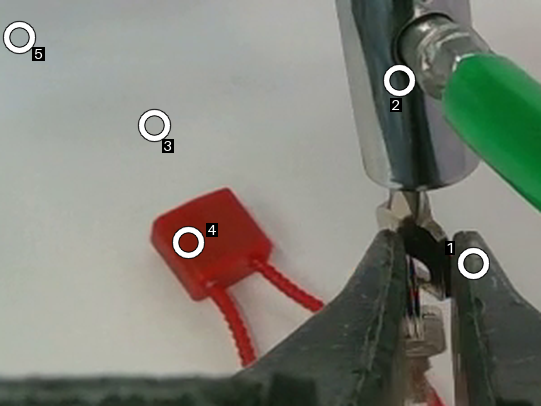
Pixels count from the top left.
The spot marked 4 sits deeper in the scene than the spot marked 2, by 17cm.
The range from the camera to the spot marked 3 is 35cm.
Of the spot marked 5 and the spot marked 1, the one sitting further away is the spot marked 5.
